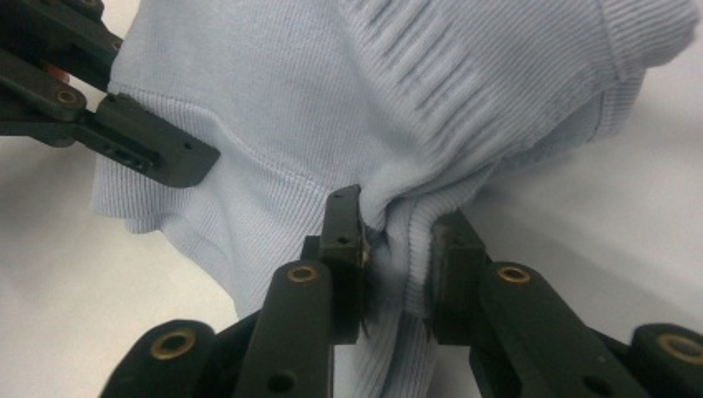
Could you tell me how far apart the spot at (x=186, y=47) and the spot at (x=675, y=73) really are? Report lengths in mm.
about 164mm
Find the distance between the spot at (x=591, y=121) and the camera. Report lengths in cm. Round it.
about 8cm
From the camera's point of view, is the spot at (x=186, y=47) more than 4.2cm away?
yes
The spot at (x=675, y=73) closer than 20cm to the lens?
yes
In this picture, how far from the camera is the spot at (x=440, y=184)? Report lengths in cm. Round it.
about 8cm
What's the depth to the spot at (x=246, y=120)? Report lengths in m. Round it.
about 0.10m
